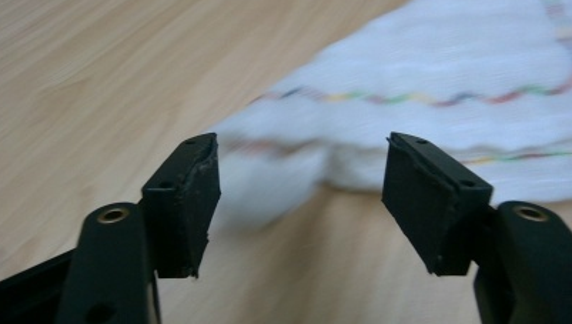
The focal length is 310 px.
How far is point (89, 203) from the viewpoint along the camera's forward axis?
15.3 cm

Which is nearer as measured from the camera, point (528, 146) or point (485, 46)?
point (528, 146)

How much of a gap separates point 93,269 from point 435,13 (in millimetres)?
238

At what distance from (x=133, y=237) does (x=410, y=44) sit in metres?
0.194

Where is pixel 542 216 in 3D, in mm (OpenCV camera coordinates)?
(58, 12, 70)

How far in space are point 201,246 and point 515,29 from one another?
0.228 metres

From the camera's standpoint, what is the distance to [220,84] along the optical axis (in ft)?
0.612

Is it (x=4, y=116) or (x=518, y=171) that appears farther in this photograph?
(x=4, y=116)

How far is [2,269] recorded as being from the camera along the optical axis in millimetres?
140

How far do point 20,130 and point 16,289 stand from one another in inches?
6.16

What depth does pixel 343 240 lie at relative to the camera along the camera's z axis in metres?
0.141

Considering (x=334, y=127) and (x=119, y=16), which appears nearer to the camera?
(x=334, y=127)

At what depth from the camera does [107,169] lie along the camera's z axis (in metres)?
0.162

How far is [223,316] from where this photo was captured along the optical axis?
5.05 inches

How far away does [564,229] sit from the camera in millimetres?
66

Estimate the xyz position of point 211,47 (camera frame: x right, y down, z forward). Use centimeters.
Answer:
(-4.8, -7.4, 20.1)

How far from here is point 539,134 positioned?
163mm
